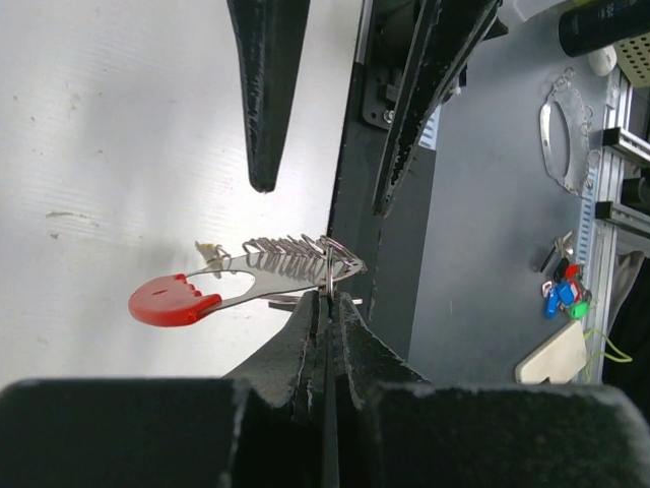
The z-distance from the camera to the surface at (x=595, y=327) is 72.0 cm.
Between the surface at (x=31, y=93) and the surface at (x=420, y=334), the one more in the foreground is the surface at (x=31, y=93).
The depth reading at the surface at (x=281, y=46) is 11.5 cm.
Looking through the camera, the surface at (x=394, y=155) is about 12.0 cm away.
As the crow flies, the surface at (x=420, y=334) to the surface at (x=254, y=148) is 43.8 cm.
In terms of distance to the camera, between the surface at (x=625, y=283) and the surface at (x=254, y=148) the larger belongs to the surface at (x=625, y=283).
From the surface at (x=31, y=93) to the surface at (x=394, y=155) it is 32.1 cm.
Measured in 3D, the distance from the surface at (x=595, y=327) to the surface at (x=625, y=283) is 24.7 cm.
